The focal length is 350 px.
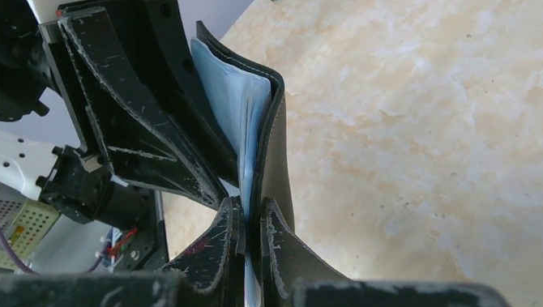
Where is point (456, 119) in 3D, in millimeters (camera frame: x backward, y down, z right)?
(-269, -26, 140)

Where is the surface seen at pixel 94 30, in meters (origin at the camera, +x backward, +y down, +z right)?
(-0.171, -0.061, -0.088)

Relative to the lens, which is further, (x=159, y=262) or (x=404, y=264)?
(x=159, y=262)

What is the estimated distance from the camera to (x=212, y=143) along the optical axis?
198 millimetres

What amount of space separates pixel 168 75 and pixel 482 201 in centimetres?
21.1

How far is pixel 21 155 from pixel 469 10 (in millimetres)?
520

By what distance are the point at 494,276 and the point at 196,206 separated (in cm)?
34.4

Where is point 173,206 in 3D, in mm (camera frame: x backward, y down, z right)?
(-501, 76, -141)

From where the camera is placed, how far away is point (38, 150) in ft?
1.450

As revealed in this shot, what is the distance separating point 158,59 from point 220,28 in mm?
571

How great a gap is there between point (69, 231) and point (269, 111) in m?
0.771

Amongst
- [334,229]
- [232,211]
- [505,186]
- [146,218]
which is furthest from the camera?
[146,218]

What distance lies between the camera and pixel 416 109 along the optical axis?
298 mm

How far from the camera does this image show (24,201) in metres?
0.807

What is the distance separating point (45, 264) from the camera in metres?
0.745

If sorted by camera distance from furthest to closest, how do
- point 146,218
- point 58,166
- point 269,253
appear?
point 146,218 > point 58,166 > point 269,253

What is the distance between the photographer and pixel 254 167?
0.130m

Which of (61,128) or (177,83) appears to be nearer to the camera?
(177,83)

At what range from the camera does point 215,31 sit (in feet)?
2.380

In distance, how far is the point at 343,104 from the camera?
36.3 cm

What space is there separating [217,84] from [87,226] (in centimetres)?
63.0

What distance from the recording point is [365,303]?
0.107 feet

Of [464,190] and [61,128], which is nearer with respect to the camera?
[464,190]
